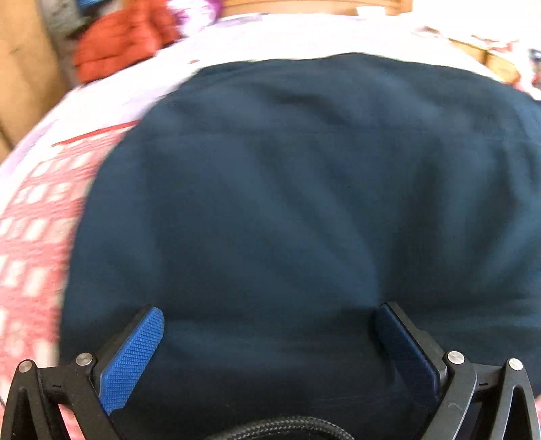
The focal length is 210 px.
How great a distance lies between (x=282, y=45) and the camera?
49.4cm

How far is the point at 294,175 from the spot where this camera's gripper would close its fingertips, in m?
0.068

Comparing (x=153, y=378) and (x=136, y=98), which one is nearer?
(x=153, y=378)

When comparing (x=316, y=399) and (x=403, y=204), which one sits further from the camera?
(x=403, y=204)

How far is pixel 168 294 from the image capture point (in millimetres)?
124

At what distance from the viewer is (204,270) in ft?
0.415

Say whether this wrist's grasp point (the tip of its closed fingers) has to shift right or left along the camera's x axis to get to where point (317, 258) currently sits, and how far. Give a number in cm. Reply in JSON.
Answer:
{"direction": "right", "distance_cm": 2.8}

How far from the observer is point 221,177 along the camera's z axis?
143 mm

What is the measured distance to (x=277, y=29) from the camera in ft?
2.091

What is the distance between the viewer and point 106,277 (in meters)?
0.126

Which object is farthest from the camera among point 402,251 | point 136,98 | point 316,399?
point 136,98

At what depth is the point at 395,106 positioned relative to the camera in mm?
150

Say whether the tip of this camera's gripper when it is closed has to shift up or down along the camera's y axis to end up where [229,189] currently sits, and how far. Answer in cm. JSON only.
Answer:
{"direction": "up", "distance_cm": 5.7}

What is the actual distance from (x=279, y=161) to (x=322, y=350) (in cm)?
11.6

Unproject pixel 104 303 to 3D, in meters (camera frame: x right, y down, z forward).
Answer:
(-0.109, 0.052, 0.117)

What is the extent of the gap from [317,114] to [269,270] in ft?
0.389

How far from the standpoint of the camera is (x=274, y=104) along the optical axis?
0.540 ft

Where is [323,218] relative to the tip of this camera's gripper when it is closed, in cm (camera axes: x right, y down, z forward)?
(3.3, -3.8, 0.3)

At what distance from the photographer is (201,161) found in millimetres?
148

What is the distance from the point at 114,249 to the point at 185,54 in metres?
0.715

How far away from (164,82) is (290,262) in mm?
511

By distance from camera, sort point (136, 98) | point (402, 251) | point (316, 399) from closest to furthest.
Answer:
point (316, 399)
point (402, 251)
point (136, 98)

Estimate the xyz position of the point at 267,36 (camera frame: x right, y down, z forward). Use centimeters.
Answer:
(-0.4, -61.9, 57.1)

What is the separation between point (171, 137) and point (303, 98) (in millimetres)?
110

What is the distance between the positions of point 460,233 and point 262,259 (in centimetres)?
13.2

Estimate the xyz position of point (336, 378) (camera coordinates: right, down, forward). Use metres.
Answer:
(0.035, 0.080, 0.095)
